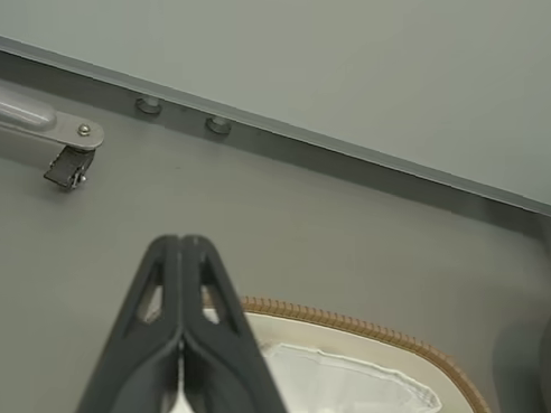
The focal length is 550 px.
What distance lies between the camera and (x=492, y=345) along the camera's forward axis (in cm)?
74.2

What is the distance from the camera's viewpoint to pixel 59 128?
57.3cm

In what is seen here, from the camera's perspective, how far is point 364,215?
2.646 feet

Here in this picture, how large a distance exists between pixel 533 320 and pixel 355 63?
42.8 cm

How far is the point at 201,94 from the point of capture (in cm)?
70.0

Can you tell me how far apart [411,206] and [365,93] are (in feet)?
0.739

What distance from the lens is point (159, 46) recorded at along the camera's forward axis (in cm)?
64.5

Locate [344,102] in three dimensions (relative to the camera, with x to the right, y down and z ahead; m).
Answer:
(0.084, -0.131, 0.720)

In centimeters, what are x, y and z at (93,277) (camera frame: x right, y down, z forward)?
(-19.0, 7.4, 55.5)

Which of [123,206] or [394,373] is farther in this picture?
[123,206]

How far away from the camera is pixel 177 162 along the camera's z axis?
2.369 feet

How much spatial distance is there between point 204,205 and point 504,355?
41.7 centimetres

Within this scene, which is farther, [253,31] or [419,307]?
[419,307]

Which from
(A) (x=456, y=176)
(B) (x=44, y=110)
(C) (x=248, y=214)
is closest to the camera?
(B) (x=44, y=110)

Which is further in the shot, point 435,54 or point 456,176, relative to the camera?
point 456,176

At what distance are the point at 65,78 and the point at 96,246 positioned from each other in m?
0.291

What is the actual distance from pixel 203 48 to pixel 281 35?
92 mm

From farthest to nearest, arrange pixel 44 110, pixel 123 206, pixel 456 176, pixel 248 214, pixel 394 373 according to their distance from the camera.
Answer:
1. pixel 456 176
2. pixel 248 214
3. pixel 123 206
4. pixel 44 110
5. pixel 394 373

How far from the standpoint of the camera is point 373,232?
79.0cm

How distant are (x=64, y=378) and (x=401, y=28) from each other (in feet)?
1.698

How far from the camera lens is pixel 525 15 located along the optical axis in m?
0.650

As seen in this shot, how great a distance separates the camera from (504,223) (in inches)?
36.82

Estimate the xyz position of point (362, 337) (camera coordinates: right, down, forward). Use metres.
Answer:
(0.071, 0.108, 0.471)
